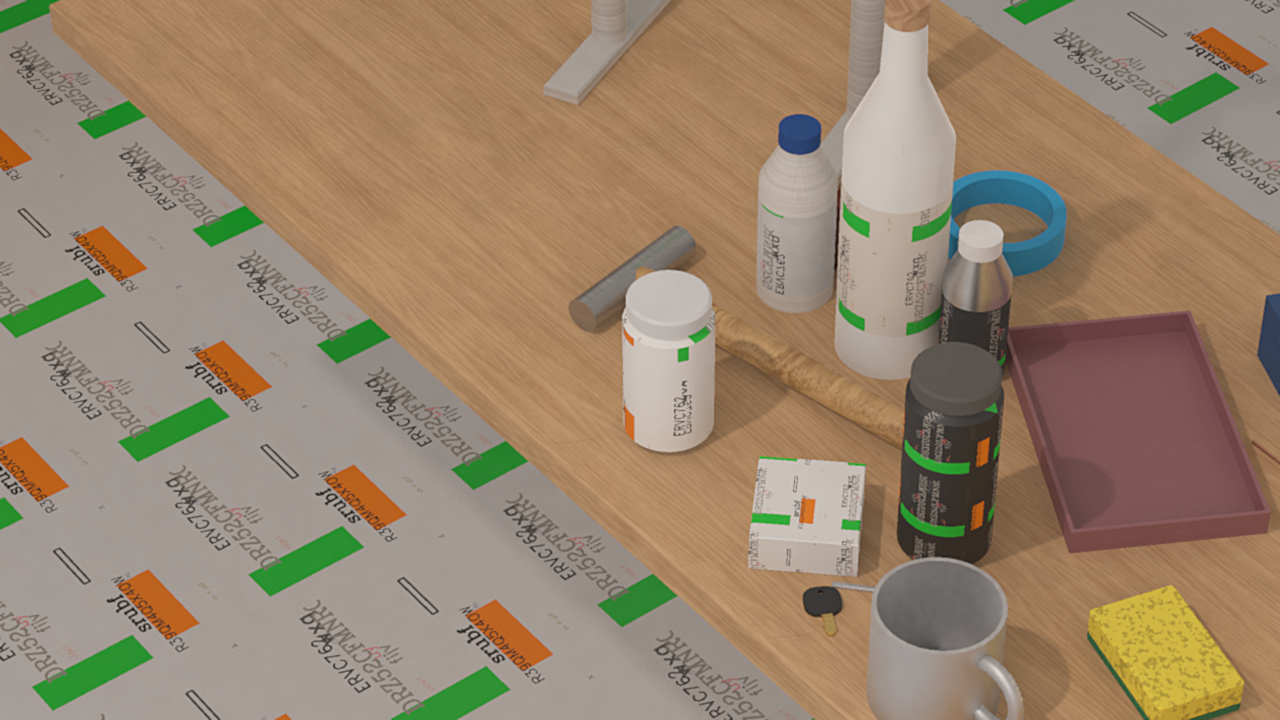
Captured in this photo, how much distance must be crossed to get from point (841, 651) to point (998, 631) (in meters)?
0.137

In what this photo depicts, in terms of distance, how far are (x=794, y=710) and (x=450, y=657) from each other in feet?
1.120

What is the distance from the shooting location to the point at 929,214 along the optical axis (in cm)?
234.5

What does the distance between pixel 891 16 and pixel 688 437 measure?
0.324 m

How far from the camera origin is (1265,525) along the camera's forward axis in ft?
7.591

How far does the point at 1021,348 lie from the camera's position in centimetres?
245.7

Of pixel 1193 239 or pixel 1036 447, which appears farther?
pixel 1193 239

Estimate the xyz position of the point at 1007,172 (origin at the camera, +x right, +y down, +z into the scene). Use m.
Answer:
(0.273, -0.139, 2.574)

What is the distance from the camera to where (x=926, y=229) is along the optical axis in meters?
2.353

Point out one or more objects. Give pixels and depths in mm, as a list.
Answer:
- bottle (977, 291): 2370 mm
- box (807, 516): 2290 mm

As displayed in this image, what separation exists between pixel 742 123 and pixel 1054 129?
239 mm

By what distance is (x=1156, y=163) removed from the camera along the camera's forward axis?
8.596 ft

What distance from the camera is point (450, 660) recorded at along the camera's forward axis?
3.382m

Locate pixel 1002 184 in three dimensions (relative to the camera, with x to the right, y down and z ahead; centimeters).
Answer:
(26.9, -13.0, 257.2)

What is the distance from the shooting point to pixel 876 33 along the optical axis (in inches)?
101.69

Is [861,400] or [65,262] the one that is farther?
[65,262]

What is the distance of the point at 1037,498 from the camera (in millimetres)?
2345

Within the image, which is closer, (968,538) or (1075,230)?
(968,538)
